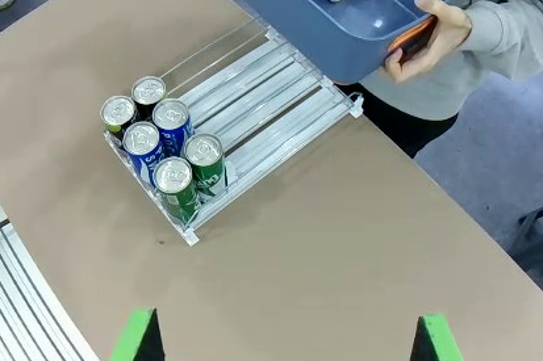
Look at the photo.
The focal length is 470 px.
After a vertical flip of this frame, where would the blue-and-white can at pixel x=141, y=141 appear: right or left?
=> Left
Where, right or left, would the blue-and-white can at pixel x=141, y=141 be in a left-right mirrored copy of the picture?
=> Right
